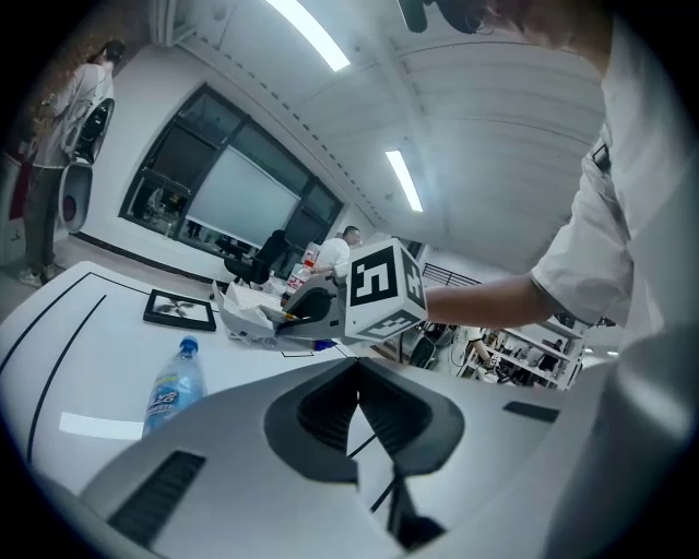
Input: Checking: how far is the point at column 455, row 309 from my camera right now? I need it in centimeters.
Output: The depth is 20.3 centimeters.
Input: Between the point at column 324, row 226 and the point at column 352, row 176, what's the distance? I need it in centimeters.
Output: My estimate is 126.8 centimeters.
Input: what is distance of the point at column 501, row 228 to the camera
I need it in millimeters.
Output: It's 2169 millimeters away.
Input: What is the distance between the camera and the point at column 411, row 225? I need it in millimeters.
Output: Roughly 3921 millimeters from the viewpoint.
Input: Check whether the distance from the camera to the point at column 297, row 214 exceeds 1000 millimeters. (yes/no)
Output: Yes
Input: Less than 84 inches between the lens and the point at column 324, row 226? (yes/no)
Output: No
